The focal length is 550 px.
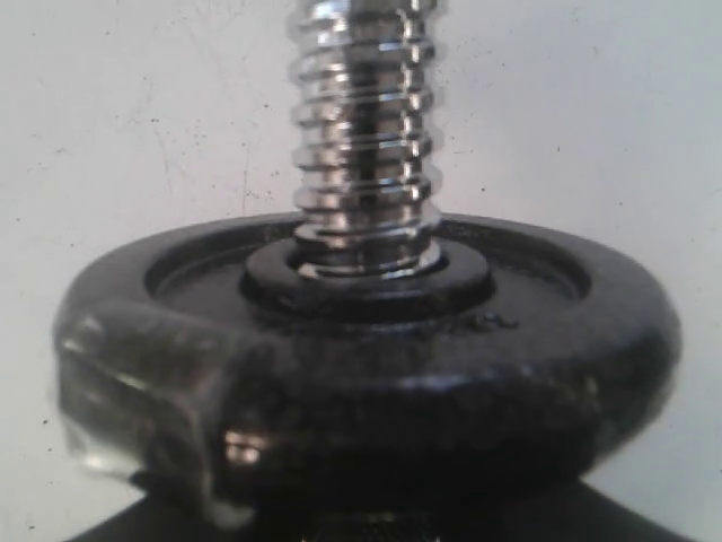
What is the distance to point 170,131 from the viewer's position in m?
0.154

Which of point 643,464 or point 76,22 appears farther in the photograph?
point 643,464

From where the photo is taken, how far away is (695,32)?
0.190 m

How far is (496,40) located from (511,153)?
0.036 meters

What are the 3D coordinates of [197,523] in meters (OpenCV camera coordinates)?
(-0.018, 0.031, 0.062)

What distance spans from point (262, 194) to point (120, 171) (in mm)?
38

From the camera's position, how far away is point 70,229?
152 millimetres

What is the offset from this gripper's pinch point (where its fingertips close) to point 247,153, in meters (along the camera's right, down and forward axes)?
(-0.033, -0.058, 0.038)

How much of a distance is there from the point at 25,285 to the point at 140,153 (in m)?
0.048

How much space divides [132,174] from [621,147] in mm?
151

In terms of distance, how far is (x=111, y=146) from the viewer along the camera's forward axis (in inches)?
5.98

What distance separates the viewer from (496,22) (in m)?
0.176

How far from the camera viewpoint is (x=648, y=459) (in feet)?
0.618

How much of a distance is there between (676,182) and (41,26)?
19.7 centimetres

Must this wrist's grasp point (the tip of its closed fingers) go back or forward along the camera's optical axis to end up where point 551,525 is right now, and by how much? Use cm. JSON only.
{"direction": "back", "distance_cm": 5.8}

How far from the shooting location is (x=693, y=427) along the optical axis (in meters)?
0.191

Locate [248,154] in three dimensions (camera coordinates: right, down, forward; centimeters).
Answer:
(-3.1, -2.6, 15.8)

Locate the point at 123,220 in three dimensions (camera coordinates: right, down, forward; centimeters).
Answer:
(-6.5, -0.7, 15.3)

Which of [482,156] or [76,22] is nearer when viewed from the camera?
[76,22]

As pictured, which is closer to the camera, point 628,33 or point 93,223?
point 93,223

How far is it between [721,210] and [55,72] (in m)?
0.210

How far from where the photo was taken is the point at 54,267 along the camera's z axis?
0.503 feet

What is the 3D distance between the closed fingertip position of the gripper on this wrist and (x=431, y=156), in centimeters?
8.1

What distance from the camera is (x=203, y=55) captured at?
0.507 ft

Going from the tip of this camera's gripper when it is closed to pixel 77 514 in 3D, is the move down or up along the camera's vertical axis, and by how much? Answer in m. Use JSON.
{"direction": "down", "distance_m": 0.047}
